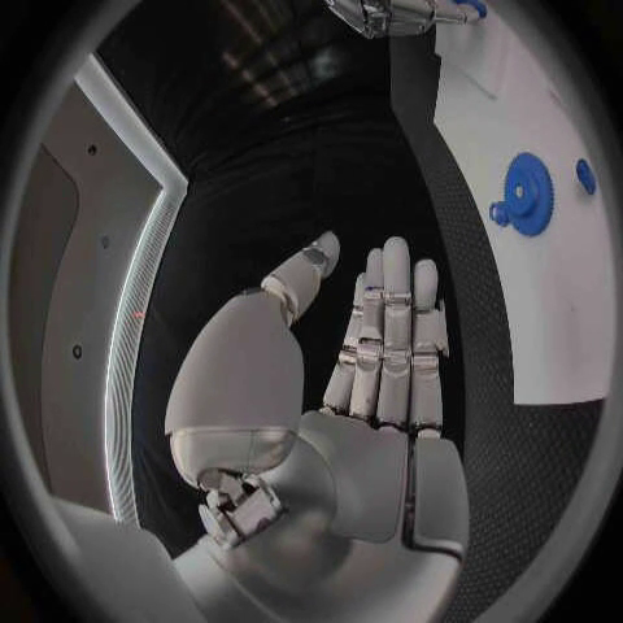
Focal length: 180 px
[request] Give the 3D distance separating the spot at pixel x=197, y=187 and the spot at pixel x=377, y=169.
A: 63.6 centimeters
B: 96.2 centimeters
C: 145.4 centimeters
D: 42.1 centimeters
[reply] C
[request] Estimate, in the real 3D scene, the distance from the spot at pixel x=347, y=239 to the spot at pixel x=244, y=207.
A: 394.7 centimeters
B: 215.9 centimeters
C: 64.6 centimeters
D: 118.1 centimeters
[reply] C
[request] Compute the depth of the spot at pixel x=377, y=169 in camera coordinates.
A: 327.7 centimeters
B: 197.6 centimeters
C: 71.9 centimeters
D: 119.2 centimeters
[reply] C
